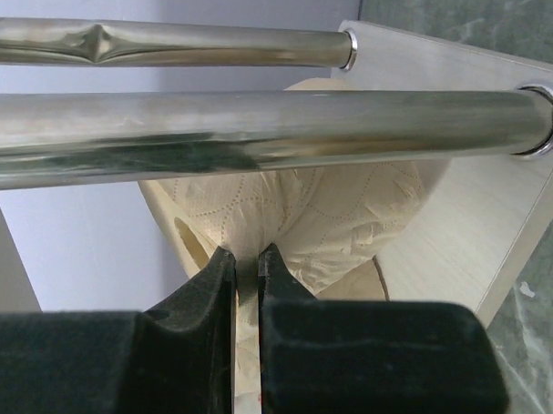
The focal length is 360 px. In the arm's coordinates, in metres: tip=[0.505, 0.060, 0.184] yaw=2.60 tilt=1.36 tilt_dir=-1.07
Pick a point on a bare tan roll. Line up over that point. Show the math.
Bare tan roll: at (334, 218)
Where the gripper would land: (473, 223)
Offset right in the image ≈ -0.009 m
Offset up in the image ≈ 0.005 m
Image right, in the arm's axes = (cos(yaw), sin(yaw)) = (cos(2.60), sin(2.60)) = (-0.857, 0.516)
Image up, in the arm's axes = (-sin(yaw), cos(yaw)) = (-0.516, -0.857)
Move = offset right × image right + offset up × image up = -0.009 × (-0.857, 0.516) + 0.005 × (-0.516, -0.857) = (0.005, -0.009) m
Target = tip + move = (0.505, 0.060) + (0.005, -0.009) = (0.510, 0.051) m
Length of the move = √(0.005² + (-0.009)²) = 0.010 m
Lined up already (within 0.02 m)? 0.010 < 0.02, so yes
